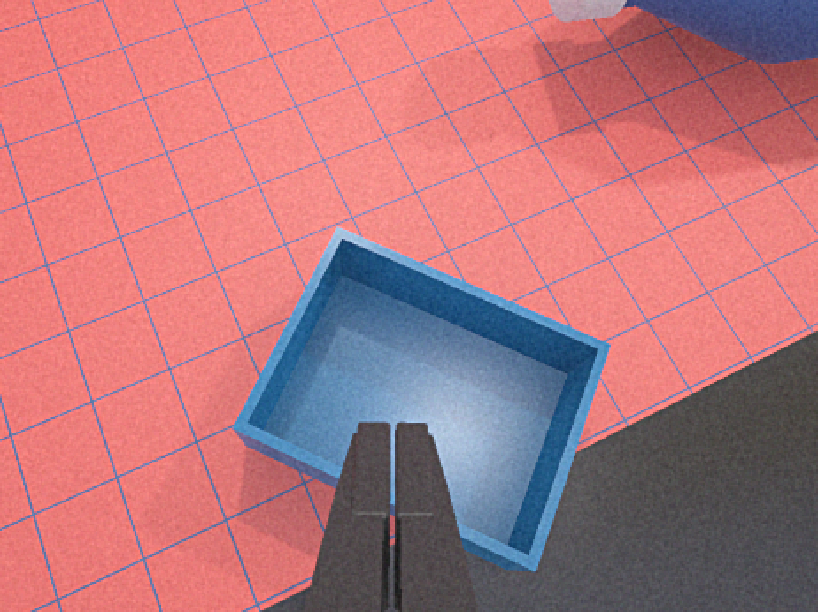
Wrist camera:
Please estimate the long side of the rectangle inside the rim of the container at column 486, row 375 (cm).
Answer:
6
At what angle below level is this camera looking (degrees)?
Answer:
71
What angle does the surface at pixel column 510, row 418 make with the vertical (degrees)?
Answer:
90
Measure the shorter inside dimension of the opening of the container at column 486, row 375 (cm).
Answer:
5
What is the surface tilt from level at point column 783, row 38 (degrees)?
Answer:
83
